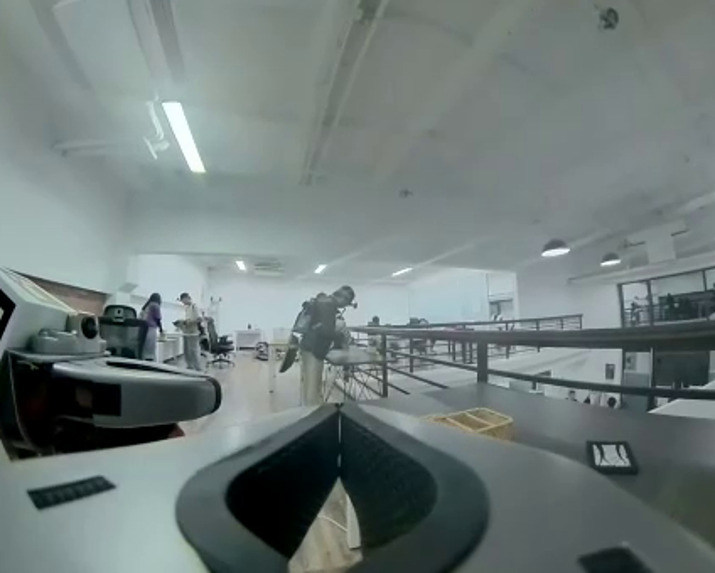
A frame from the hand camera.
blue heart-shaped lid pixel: blue heart-shaped lid not found
